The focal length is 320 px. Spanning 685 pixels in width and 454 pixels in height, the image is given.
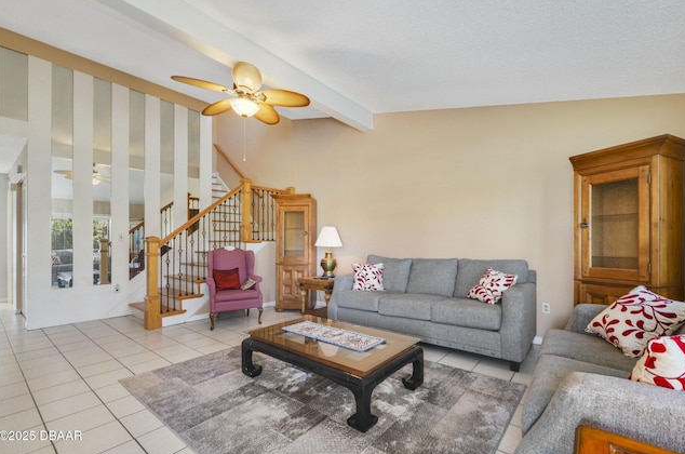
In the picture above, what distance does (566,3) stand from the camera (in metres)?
2.00

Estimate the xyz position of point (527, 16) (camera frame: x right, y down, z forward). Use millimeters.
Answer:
(1233, -1398, 2153)

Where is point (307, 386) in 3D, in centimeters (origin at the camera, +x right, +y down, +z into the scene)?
(-27, 125, 253)

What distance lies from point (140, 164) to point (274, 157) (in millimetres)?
2231

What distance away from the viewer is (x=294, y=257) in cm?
519

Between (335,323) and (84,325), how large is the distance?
366cm

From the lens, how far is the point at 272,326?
2887mm

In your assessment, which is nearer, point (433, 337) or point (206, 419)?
point (206, 419)

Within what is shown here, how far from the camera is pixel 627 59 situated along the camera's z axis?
250 centimetres

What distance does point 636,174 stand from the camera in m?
2.62

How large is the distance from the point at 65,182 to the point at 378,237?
4.43m

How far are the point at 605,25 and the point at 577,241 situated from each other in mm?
1772

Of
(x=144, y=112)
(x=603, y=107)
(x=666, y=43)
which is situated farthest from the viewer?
(x=144, y=112)

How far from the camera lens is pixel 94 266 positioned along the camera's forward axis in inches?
185

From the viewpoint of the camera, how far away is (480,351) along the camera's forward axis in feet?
9.77

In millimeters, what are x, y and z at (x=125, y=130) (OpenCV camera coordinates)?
(-3367, -1503, 5027)

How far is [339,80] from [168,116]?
3.63m

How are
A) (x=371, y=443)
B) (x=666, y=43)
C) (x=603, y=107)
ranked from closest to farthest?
(x=371, y=443) < (x=666, y=43) < (x=603, y=107)

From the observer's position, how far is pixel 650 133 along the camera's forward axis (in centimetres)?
302

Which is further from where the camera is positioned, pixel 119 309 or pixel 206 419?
pixel 119 309

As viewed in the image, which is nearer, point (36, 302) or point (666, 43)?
point (666, 43)

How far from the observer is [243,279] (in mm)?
4711

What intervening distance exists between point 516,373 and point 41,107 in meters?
6.34
